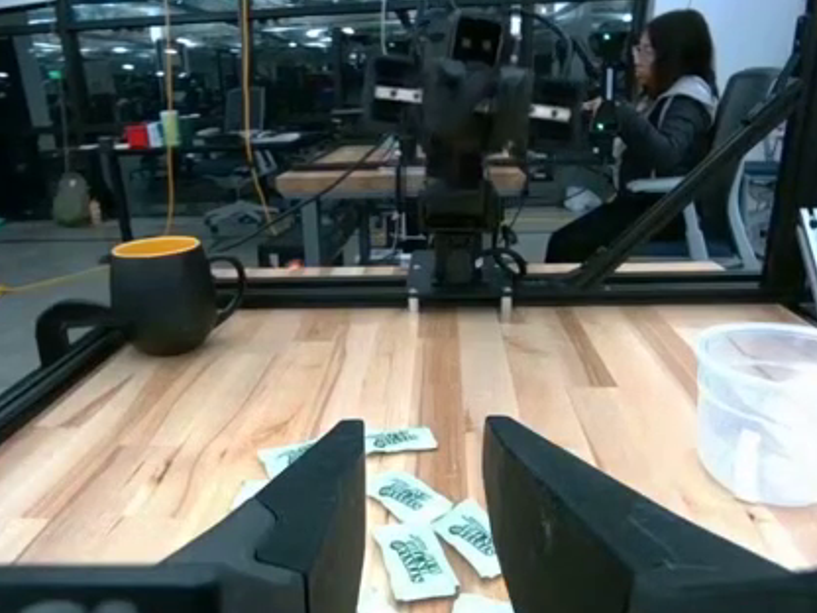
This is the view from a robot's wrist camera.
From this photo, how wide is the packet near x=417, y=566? About 32 millimetres
